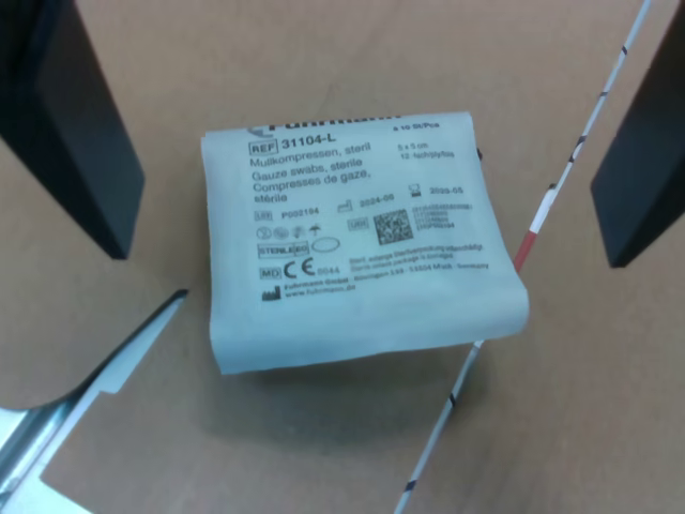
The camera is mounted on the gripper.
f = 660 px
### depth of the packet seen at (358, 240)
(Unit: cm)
15.7 centimetres

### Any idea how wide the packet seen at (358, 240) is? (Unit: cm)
6.9 centimetres

